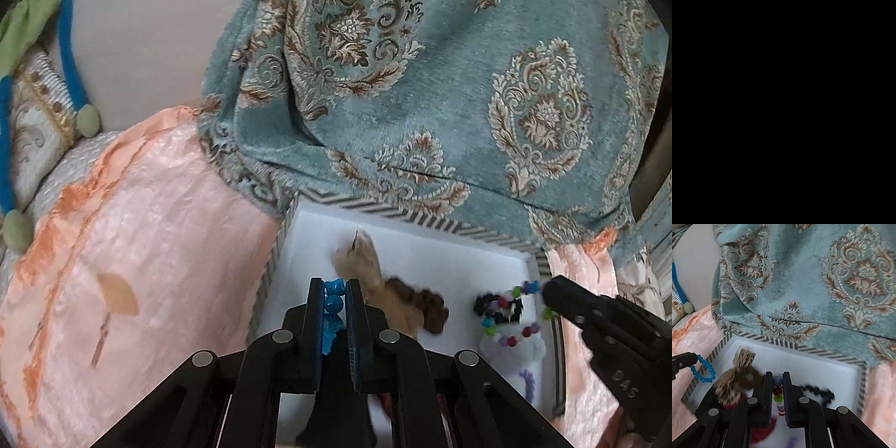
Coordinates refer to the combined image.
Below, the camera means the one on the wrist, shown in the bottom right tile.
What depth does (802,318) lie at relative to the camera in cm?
31.3

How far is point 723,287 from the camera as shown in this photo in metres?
0.336

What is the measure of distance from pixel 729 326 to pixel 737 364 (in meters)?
0.179

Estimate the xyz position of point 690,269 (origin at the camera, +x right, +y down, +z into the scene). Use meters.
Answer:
(-0.447, -0.340, 0.430)

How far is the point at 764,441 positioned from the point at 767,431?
2.5cm

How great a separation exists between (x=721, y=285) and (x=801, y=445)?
0.444m

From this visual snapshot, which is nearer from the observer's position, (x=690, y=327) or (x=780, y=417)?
(x=780, y=417)

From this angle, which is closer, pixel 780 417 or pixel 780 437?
pixel 780 437

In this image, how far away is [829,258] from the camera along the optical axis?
23.3 centimetres

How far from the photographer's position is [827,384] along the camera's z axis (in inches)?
8.54

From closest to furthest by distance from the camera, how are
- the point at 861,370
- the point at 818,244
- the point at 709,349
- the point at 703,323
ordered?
1. the point at 861,370
2. the point at 818,244
3. the point at 709,349
4. the point at 703,323

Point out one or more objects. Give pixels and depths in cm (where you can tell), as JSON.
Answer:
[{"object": "black scrunchie", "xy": [820, 392], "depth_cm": 20.2}, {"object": "blue bead bracelet", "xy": [703, 370]}, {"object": "red bow", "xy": [761, 433], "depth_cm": 15.4}, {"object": "teal patterned blanket", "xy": [834, 270], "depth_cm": 24.0}]

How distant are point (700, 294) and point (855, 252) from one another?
2.204 ft

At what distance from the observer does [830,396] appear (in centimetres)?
18.8

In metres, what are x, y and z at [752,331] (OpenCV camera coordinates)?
(-0.090, -0.014, 0.347)

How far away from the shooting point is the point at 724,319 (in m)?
0.381

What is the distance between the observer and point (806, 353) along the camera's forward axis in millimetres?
257

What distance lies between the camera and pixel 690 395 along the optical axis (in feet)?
0.657
